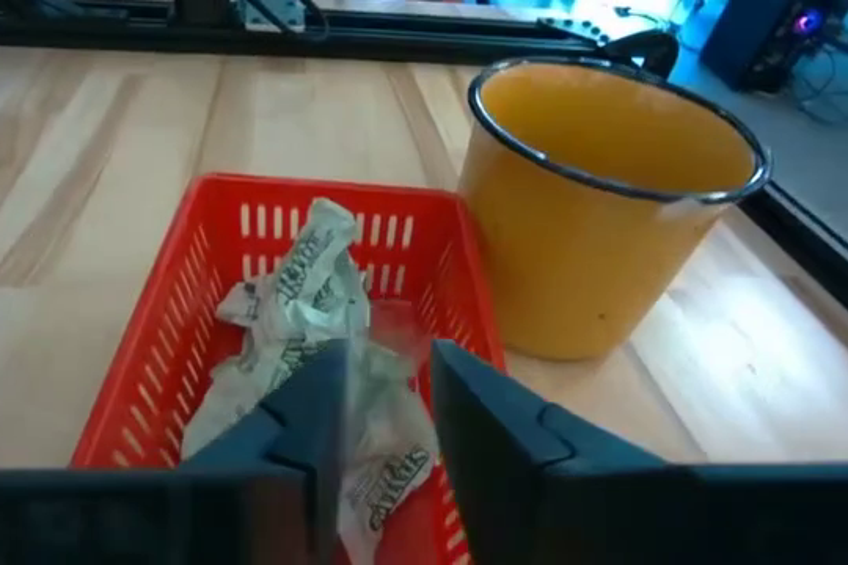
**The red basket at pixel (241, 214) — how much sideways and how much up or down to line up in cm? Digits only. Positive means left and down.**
(5.6, -0.7)

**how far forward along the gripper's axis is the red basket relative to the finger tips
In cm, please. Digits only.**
11.2

